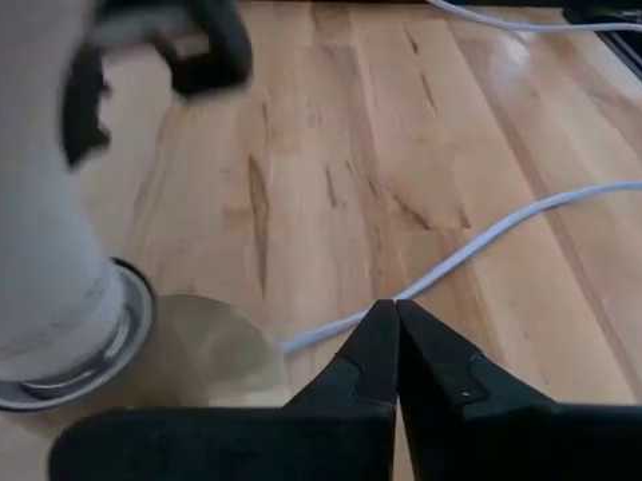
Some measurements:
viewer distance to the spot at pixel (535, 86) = 0.319m
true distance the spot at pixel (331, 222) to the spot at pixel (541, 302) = 0.111m
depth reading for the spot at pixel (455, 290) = 0.200m
